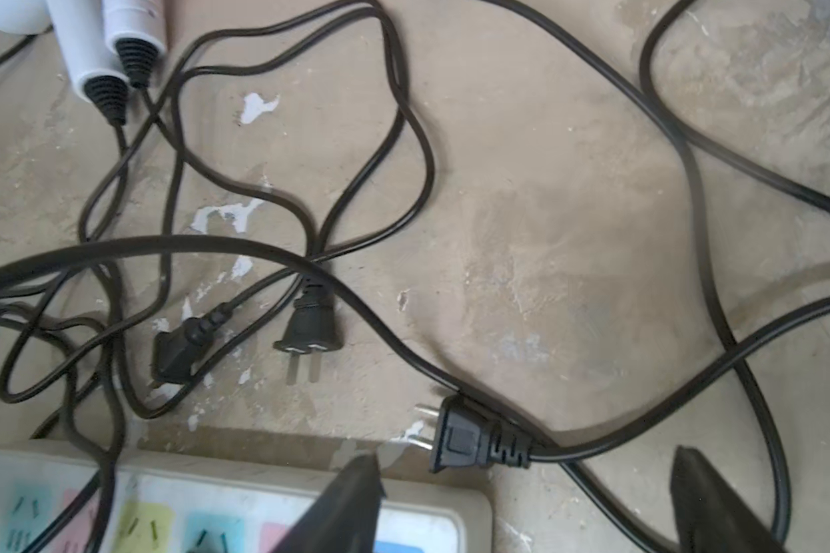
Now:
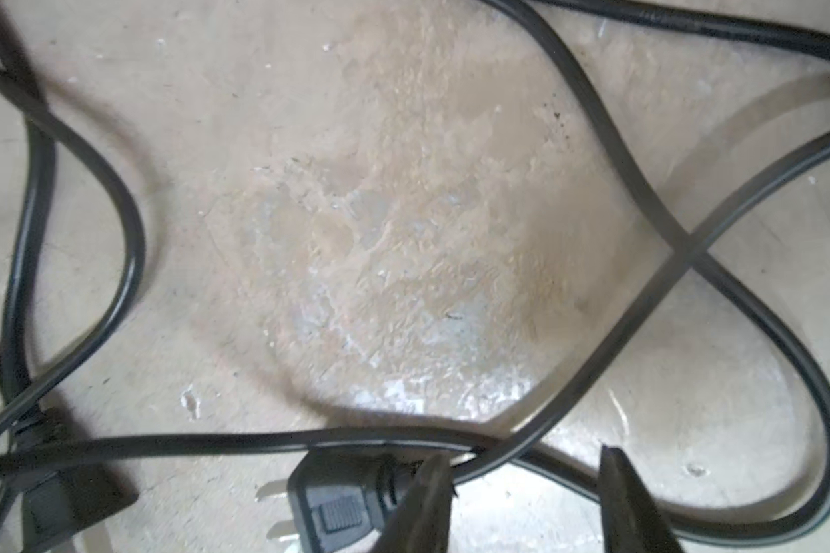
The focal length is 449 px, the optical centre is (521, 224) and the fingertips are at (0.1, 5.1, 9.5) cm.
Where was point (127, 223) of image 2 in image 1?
[427, 181]
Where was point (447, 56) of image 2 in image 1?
[638, 154]
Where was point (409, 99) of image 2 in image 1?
[607, 170]
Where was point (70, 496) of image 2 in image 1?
[319, 321]
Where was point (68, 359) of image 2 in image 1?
[348, 246]
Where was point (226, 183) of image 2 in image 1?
[482, 181]
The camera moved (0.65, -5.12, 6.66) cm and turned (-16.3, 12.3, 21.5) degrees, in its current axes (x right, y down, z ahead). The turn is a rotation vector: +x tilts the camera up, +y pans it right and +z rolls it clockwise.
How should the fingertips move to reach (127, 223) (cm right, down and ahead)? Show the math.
In image 1: (427, 181)
Lens distortion: small
Without the rotation = (427, 181) rotated by (16.3, -12.3, -21.5) degrees = (275, 103)
Disparity in x = 275 - 127 = 148 px
Pixels from centre = 275 - 521 = -246 px
Depth = (focal length * move right - pixels from centre * move ahead) / disparity = (449 * 0.65 - (-246) * 6.66) / 148 = (291.85 - (-1638.36)) / 148 = 1930.21 / 148 = 13.0 cm
Right of the camera = (x - centre x) * depth / focal length = (127 - 521) * 13.0 / 449 = -11.4 cm
Down from the camera = (y - centre y) * depth / focal length = (223 - 224) * 13.0 / 449 = 0.0 cm
Offset = (right, down, depth) - fingertips = (-11.4, 0.0, 13.0) - (0.1, 5.1, 9.5) = (-11.5, -5.1, 3.5) cm
Between the fingers? no
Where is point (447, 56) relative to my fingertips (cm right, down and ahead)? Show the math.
In image 1: (638, 154)
Lens distortion: small, but non-square pixels can throw off triangulation
Depth by eye ≈ 12.2 cm
Right of the camera ≈ -2.0 cm
Down from the camera ≈ -4.3 cm
Offset = (right, down, depth) - fingertips = (-2.0, -4.3, 12.2) - (0.1, 5.1, 9.5) = (-2.1, -9.4, 2.7) cm
Between the fingers? no
